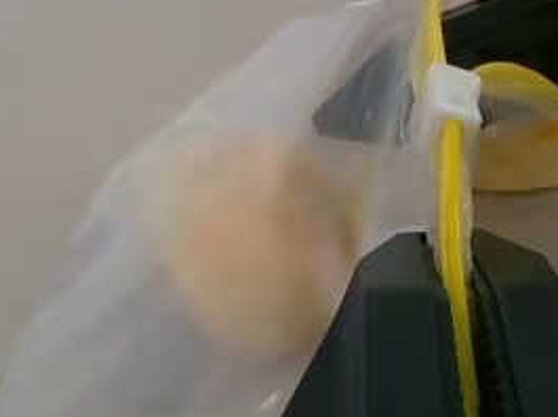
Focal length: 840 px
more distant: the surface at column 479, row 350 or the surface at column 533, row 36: The surface at column 533, row 36.
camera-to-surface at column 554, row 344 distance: 0.07 meters.
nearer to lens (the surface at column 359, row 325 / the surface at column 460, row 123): The surface at column 359, row 325.
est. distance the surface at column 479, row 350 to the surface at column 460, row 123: 0.03 meters.
